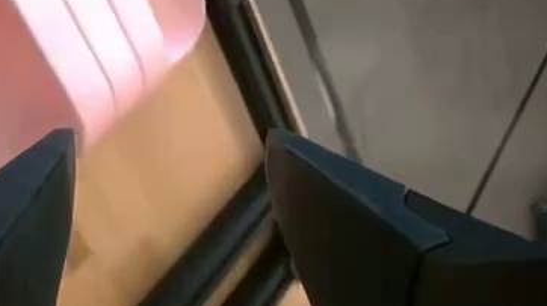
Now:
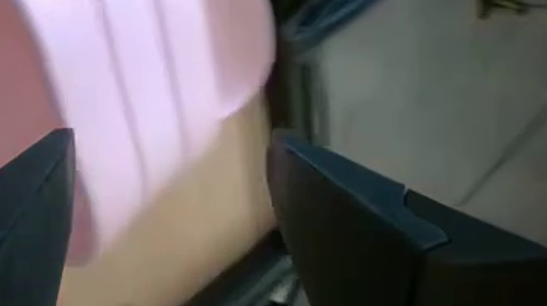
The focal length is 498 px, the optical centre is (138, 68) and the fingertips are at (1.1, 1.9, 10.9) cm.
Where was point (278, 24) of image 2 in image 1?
out of view
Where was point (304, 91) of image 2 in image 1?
[247, 26]
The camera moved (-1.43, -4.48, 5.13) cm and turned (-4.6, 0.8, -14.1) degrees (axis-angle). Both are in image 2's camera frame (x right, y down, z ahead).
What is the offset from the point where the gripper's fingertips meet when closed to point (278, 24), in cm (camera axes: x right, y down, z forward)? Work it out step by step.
Match in image 1: out of view, so can't triangulate
Estimated depth ≈ 23.7 cm
Right of the camera = (x - centre x) * depth / focal length = (278 - 138) * 23.7 / 498 = 6.7 cm
Down from the camera = (y - centre y) * depth / focal length = (24 - 68) * 23.7 / 498 = -2.1 cm
Offset = (right, down, depth) - fingertips = (6.7, -2.1, 23.7) - (1.1, 1.9, 10.9) = (5.6, -4.0, 12.8) cm
Between the fingers? no
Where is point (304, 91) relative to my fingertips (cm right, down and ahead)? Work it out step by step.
Match in image 1: (247, 26)
Lens distortion: small
Corrected for the turn = (247, 26) rotated by (4.6, -0.8, 14.1) degrees = (253, 13)
Parallax in y = 13 - 91 = -78 px
Pixels from centre = 13 - 68 = -55 px
Depth = (focal length * move down - pixels from centre * move ahead) / parallax = (498 * (-4.48) - (-55) * 5.13) / (-78) = (-2231.04 - (-282.15)) / (-78) = -1948.89 / (-78) = 25.0 cm
Right of the camera = (x - centre x) * depth / focal length = (304 - 138) * 25.0 / 498 = 8.3 cm
Down from the camera = (y - centre y) * depth / focal length = (91 - 68) * 25.0 / 498 = 1.2 cm
Offset = (right, down, depth) - fingertips = (8.3, 1.2, 25.0) - (1.1, 1.9, 10.9) = (7.2, -0.7, 14.1) cm
Between the fingers? no
